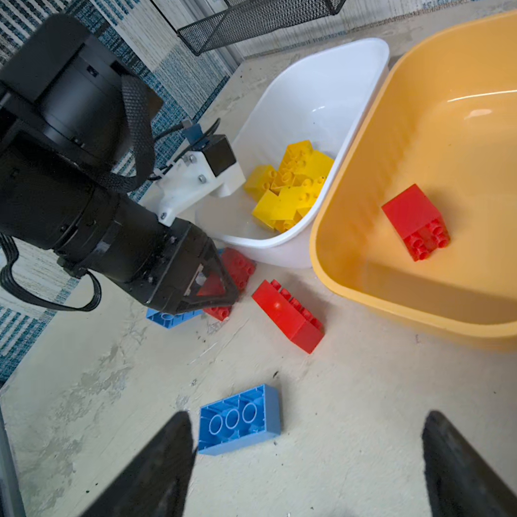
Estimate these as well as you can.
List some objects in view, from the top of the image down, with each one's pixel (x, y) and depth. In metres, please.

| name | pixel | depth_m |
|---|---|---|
| white plastic bin | [323, 98] | 0.432 |
| yellow toy brick | [294, 152] | 0.392 |
| yellow toy brick | [314, 165] | 0.350 |
| yellow toy brick | [283, 179] | 0.375 |
| yellow toy brick | [299, 197] | 0.321 |
| yellow toy brick | [270, 210] | 0.347 |
| red toy brick | [421, 227] | 0.239 |
| red toy brick | [296, 322] | 0.258 |
| blue toy brick | [252, 416] | 0.256 |

